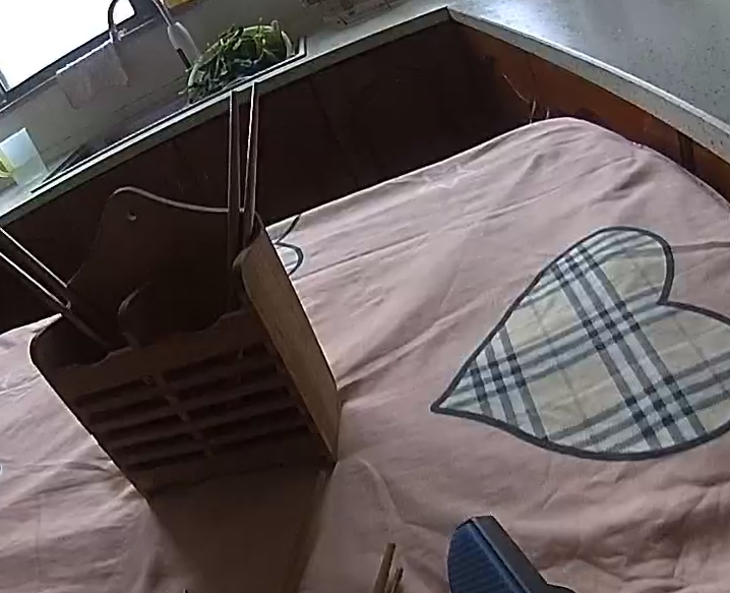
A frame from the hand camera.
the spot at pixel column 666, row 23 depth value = 2 feet
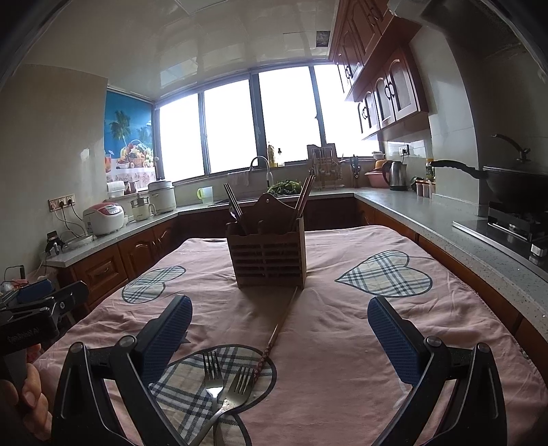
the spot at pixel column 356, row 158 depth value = 6 feet
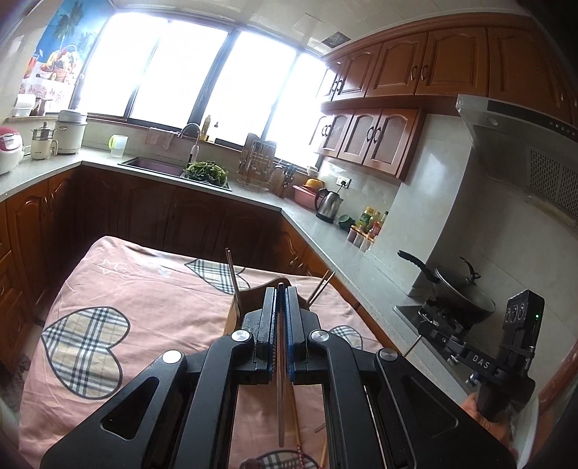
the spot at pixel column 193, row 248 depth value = 5 feet
